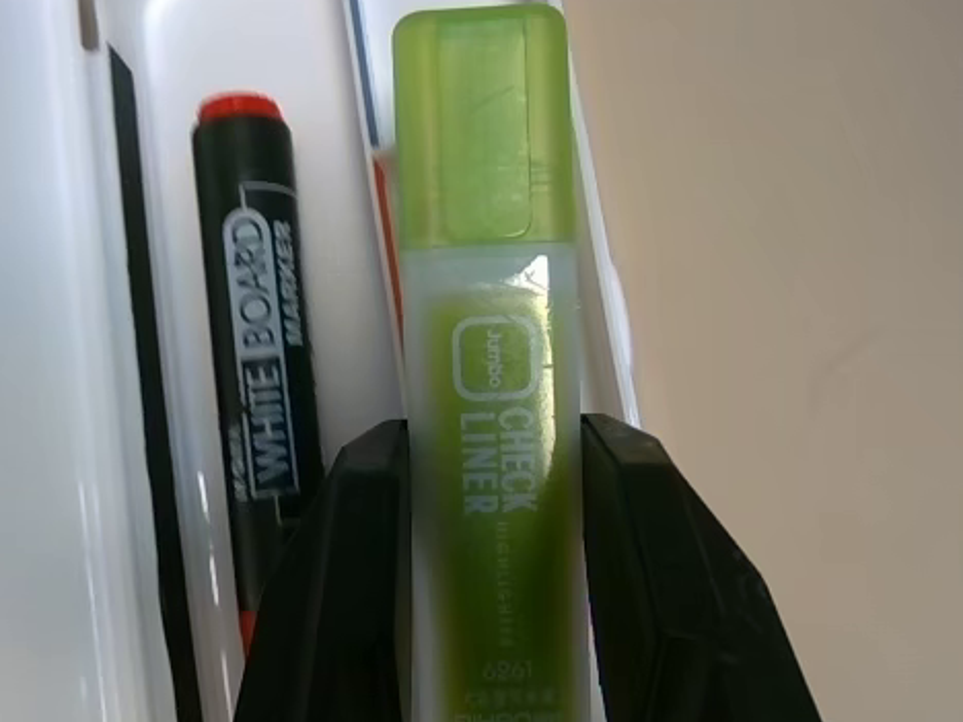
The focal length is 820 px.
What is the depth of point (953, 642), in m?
0.135
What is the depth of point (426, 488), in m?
0.114
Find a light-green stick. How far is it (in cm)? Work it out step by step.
Pixel: (482, 311)
Opposite edges: (407, 389), (578, 382)
Size in pixels = √((578 − 407)² + (389 − 382)²) = 171 px
Actual size ≈ 2.4 cm
Distance from the camera = focal length × actual size / size in pixels = 820 × 2.4 / 171 = 11.5 cm
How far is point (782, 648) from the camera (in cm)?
7.8
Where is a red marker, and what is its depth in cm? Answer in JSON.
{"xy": [260, 363], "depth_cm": 13.6}
